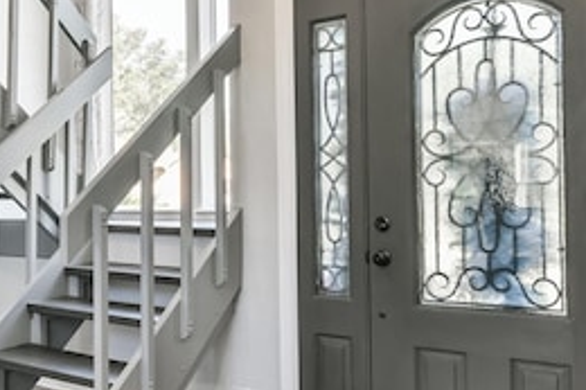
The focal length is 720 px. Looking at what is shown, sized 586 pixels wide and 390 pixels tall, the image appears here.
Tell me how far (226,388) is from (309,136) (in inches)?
51.0

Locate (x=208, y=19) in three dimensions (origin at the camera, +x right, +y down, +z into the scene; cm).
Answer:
(-55, -111, 447)

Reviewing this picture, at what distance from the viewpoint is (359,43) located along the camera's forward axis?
315 centimetres

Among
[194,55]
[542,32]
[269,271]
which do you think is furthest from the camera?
[194,55]

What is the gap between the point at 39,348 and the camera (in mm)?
3195

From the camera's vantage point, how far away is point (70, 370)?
111 inches

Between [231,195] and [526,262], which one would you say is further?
[231,195]

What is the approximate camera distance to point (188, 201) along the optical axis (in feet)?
9.20

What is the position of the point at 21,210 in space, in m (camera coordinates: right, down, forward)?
(-1.78, 0.10, 4.49)

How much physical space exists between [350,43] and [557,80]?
830mm

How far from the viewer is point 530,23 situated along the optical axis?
287cm

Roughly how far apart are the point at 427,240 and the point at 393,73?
700mm

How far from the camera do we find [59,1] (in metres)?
3.88

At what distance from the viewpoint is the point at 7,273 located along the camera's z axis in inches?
173

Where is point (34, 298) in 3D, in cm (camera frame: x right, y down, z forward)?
(-124, 50, 330)

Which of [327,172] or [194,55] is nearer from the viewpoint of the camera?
[327,172]

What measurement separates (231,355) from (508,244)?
4.54ft

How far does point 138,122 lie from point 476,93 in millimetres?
2547

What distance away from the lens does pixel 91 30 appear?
430 centimetres

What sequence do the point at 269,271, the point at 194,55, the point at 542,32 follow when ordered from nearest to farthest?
the point at 542,32, the point at 269,271, the point at 194,55

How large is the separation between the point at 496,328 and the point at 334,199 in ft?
2.75

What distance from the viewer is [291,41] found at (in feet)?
10.9

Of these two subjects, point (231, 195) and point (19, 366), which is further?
point (231, 195)
